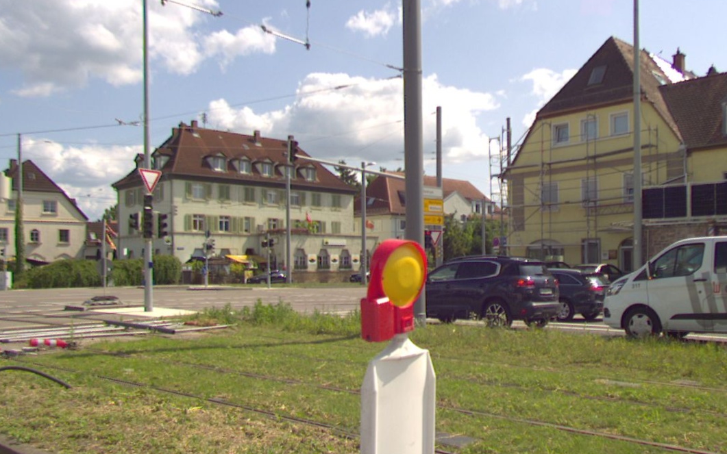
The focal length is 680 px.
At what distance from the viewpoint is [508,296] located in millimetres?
14707

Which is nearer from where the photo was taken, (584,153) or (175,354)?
(175,354)

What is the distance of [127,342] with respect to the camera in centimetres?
1401

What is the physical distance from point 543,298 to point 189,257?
183 ft

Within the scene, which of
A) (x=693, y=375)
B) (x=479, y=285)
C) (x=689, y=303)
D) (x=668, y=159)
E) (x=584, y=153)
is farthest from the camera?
(x=584, y=153)

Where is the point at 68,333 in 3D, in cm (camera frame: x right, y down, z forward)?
(-659, 234, 1579)

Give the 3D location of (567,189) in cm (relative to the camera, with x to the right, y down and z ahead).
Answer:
(1018, -182, 3350)

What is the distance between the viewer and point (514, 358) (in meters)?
10.8

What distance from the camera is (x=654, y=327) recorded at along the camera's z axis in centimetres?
1223

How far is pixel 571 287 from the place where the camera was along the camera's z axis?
18.7m

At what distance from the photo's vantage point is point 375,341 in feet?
44.1

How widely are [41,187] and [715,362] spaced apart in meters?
78.0

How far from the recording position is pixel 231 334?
15.6m

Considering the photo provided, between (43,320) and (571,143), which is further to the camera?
(571,143)

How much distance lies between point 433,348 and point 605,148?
23.0 meters

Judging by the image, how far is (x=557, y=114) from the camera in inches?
1342

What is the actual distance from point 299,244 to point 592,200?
137 ft

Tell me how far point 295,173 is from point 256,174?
5.92m

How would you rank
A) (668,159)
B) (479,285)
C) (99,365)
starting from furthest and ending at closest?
(668,159)
(479,285)
(99,365)

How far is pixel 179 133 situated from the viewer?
73661mm

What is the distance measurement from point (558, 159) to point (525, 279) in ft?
68.2

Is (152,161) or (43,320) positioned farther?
(152,161)

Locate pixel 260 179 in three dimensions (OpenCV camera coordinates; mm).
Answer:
(-10746, -4839, 73370)
